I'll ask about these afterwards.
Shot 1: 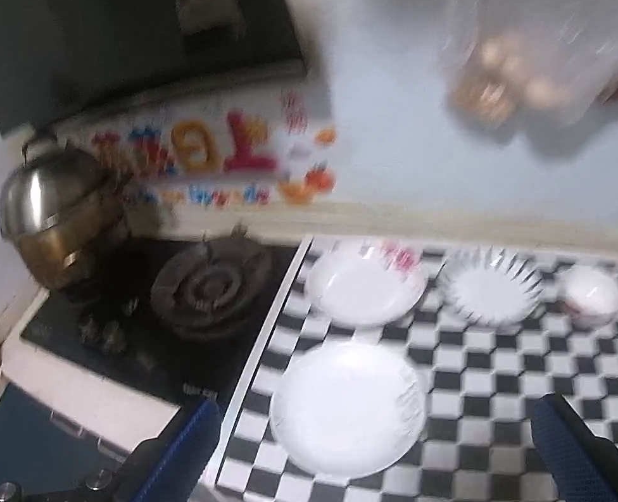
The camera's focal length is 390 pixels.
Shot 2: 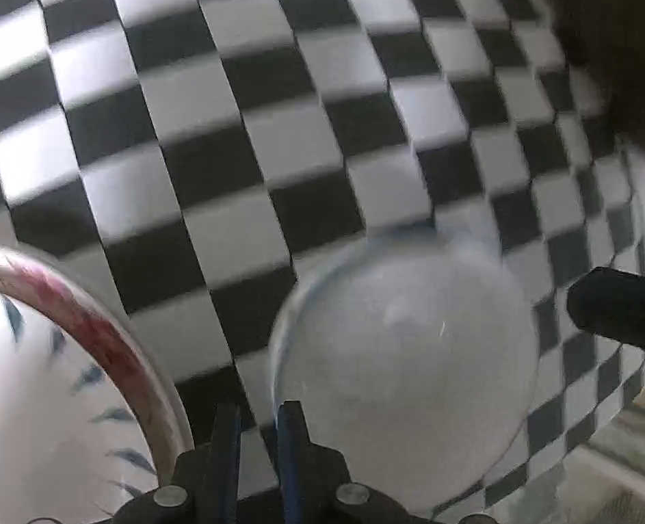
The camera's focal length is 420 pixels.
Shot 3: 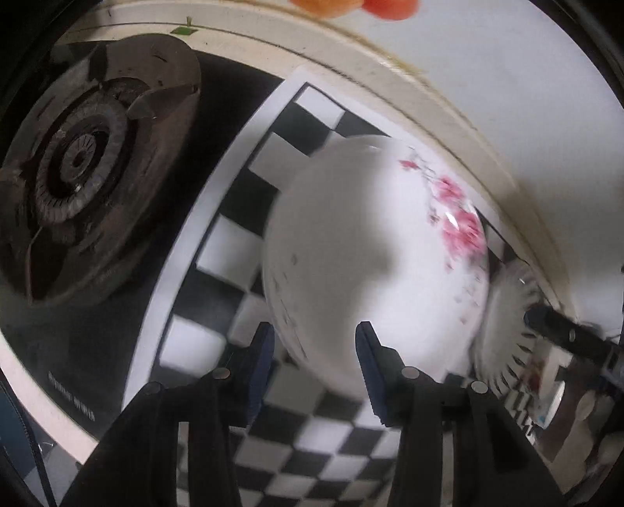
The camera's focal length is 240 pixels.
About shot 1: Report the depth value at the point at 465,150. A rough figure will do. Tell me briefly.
Depth: 64 cm.

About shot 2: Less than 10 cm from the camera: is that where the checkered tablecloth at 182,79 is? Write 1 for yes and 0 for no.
0

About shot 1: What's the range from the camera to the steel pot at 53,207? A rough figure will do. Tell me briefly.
Close to 66 cm.

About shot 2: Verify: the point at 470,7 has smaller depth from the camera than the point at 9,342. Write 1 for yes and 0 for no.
0

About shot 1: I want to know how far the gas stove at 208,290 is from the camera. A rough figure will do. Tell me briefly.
Roughly 74 cm from the viewpoint.

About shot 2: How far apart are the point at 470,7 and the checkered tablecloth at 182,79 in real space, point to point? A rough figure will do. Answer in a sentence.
It comes to 21 cm.

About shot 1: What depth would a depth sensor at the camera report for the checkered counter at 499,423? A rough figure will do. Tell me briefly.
Looks like 44 cm.

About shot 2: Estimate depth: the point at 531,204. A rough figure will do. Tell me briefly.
Roughly 26 cm.

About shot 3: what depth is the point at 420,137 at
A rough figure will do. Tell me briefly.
Maybe 25 cm.

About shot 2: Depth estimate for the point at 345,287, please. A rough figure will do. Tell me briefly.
Depth: 22 cm.

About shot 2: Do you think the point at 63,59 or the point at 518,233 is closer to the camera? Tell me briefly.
The point at 63,59, by the look of it.

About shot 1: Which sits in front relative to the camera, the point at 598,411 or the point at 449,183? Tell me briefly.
Looks like the point at 598,411.

